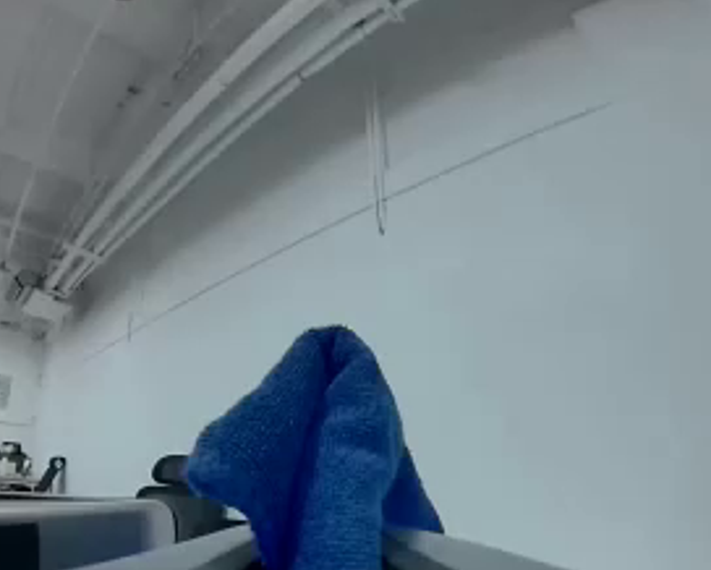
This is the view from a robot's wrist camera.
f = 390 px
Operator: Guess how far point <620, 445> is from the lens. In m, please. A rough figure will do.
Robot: I'd estimate 0.82 m.
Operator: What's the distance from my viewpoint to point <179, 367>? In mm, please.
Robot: Depth: 2176 mm.
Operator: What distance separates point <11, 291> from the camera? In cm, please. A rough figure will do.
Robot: I'd say 356 cm.
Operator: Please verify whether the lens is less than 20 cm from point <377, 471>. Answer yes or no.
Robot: Yes
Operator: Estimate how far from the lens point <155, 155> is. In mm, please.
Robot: Its depth is about 1972 mm.
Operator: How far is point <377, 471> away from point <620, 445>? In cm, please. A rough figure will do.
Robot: About 102 cm, straight-line.
